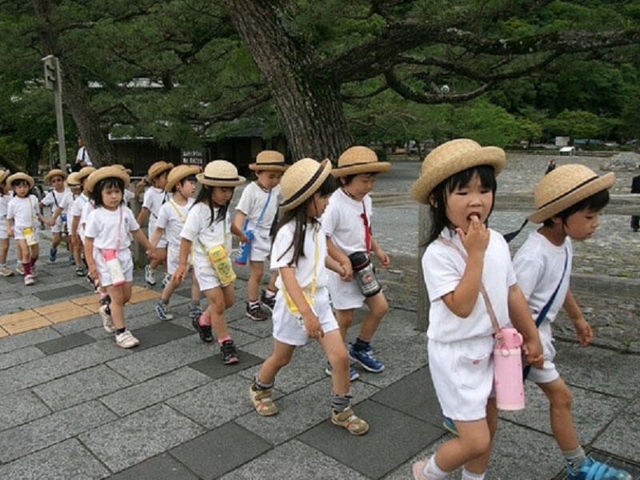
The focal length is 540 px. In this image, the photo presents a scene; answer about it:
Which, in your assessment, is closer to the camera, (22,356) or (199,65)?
(22,356)

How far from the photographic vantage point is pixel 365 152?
360 cm

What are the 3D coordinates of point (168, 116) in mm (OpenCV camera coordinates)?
(-2190, -1786, 7793)

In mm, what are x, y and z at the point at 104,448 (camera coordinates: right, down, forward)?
(-1174, 1135, 2938)

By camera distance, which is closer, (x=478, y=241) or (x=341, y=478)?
(x=478, y=241)

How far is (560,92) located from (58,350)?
165 feet

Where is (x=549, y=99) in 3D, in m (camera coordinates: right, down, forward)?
(20.56, -12.59, 48.38)

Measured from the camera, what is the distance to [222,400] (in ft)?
11.4

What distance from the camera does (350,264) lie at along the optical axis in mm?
3545

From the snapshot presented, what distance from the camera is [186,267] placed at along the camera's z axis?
4.20m

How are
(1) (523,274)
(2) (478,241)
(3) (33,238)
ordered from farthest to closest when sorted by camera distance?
(3) (33,238) → (1) (523,274) → (2) (478,241)

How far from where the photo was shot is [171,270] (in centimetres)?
550

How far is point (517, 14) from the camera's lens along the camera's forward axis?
4.61 meters

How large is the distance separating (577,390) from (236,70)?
254 inches

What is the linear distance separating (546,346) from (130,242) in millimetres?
3696

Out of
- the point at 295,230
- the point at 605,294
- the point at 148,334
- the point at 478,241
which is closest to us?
the point at 478,241

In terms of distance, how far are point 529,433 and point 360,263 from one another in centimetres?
142

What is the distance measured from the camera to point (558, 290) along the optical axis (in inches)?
93.4

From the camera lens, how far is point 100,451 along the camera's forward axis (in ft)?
9.53

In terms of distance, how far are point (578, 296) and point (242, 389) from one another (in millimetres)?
3686

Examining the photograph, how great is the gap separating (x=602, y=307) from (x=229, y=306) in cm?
363

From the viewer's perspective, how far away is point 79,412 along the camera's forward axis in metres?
3.40

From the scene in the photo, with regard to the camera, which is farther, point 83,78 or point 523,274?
point 83,78
